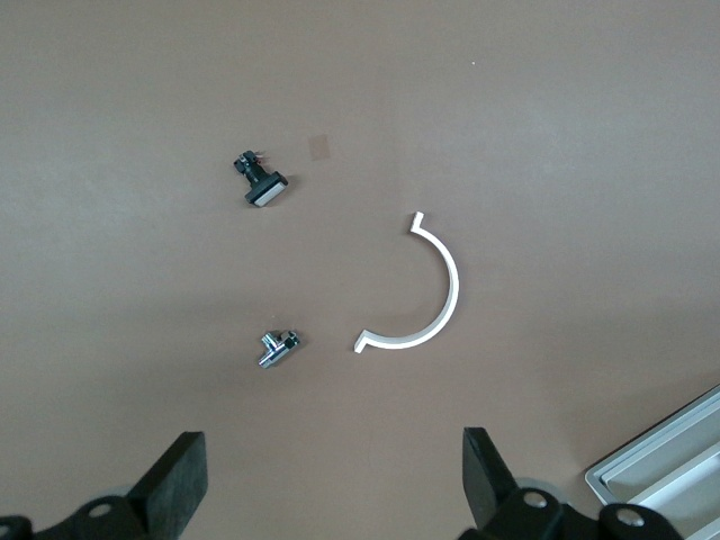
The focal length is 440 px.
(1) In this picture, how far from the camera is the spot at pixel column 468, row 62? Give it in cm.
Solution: About 53.0cm.
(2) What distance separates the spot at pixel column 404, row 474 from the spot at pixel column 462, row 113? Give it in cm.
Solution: Approximately 48.4cm.
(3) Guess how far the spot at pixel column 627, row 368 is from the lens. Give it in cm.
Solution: About 57.8cm from the camera.
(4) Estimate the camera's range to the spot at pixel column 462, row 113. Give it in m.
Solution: Somewhere near 0.537m.
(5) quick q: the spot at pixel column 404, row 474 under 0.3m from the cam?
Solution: No
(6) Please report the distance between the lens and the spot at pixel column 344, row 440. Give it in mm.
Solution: Its depth is about 594mm.
